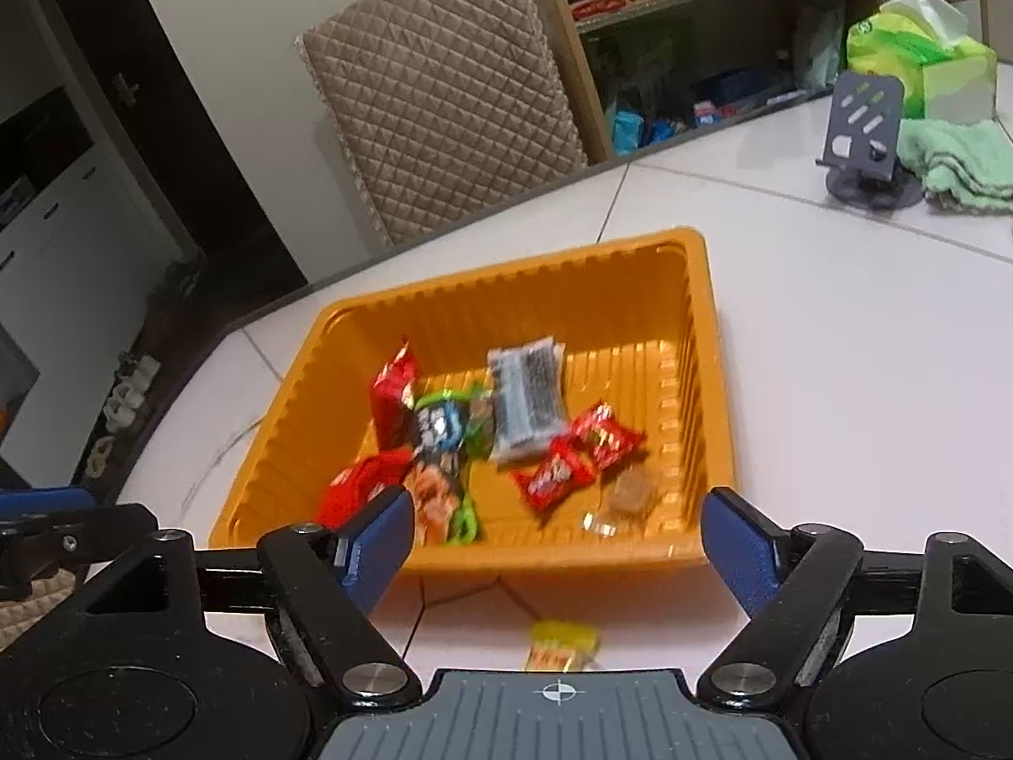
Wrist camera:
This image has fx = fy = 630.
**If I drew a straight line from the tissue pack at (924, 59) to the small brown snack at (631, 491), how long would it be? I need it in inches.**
About 17.6in.

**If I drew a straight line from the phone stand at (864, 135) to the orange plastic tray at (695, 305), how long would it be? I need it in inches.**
About 9.1in.

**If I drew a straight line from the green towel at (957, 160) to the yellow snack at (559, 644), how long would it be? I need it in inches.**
About 16.9in.

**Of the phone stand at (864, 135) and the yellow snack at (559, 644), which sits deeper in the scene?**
The phone stand.

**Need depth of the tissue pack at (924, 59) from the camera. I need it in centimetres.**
About 43.8cm.

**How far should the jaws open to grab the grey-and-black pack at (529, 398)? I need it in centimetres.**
About 4.2cm.

